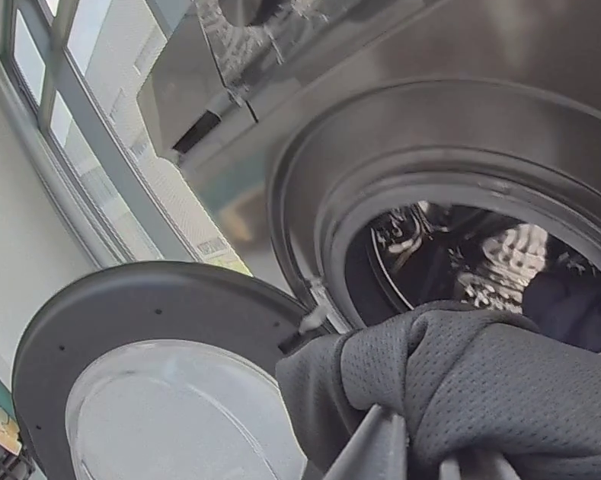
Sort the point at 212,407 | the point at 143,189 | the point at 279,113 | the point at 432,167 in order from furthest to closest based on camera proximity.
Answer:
the point at 143,189
the point at 212,407
the point at 279,113
the point at 432,167

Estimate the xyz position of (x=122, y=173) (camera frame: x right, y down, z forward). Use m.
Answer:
(-1.195, -0.415, 2.605)

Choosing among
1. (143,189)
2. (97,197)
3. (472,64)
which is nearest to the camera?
(472,64)

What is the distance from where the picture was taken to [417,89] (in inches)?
8.61

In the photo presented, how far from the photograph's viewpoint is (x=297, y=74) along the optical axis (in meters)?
0.269

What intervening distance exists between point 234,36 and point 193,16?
0.065 metres

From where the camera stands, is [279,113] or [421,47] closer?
[421,47]

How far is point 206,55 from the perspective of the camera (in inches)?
12.53

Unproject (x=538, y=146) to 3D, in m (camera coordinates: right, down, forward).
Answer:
(0.133, -0.052, 0.193)

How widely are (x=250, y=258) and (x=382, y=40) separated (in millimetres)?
350

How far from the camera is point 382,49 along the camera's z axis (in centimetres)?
21.4

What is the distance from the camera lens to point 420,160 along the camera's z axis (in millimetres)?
257

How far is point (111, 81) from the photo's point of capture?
7.166 ft

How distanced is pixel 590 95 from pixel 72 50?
2.974 meters

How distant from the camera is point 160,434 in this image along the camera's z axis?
452 millimetres

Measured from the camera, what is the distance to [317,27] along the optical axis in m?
0.228

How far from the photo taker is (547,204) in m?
0.208

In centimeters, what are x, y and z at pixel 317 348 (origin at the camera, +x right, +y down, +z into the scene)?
(0.4, 3.1, 11.2)

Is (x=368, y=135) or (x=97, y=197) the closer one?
(x=368, y=135)

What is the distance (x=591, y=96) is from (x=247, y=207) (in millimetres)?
348

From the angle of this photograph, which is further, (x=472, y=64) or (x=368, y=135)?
(x=368, y=135)

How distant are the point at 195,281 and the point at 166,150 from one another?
0.155 metres

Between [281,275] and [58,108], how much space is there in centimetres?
338.6
